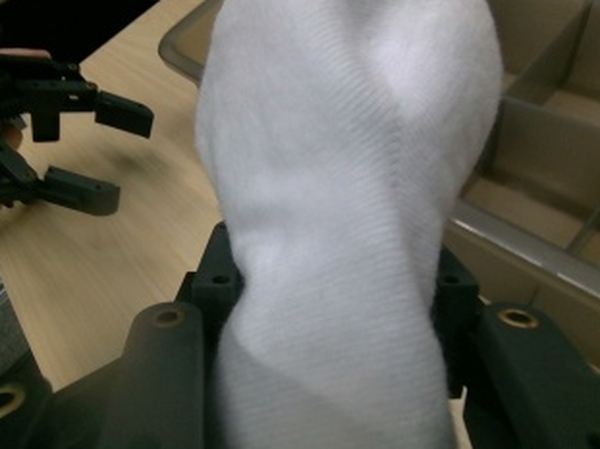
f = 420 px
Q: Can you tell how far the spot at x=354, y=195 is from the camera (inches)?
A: Around 2.6 in
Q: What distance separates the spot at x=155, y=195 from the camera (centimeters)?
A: Around 29.8 cm
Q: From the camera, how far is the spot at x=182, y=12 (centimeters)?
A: Around 42.4 cm
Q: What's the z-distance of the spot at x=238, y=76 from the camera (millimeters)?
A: Around 74 mm
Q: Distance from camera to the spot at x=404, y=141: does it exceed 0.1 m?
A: No
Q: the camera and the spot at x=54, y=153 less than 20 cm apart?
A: No
